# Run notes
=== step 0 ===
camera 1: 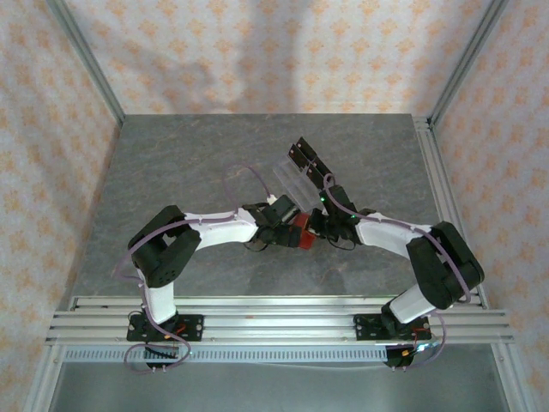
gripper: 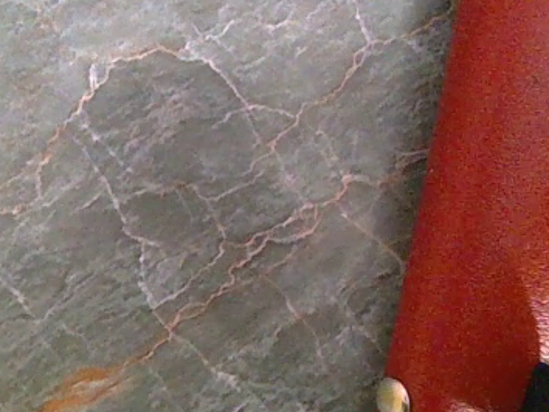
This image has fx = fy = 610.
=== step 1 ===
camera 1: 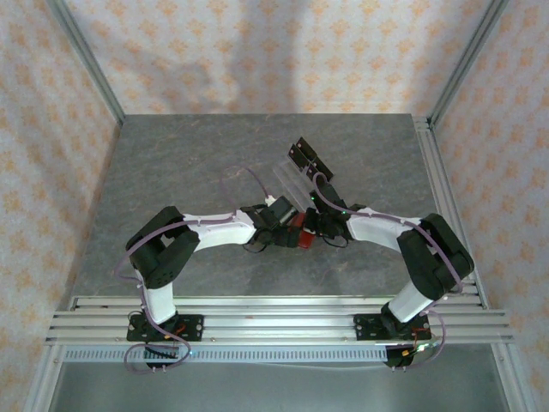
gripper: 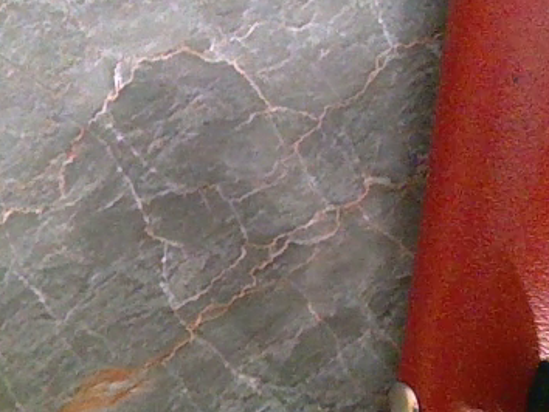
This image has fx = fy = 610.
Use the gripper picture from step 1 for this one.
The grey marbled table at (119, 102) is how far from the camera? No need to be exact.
Approximately 0.09m
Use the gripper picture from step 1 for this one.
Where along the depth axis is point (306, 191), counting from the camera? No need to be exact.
Approximately 0.10m
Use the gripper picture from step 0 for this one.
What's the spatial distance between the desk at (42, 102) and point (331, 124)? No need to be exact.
Approximately 0.05m
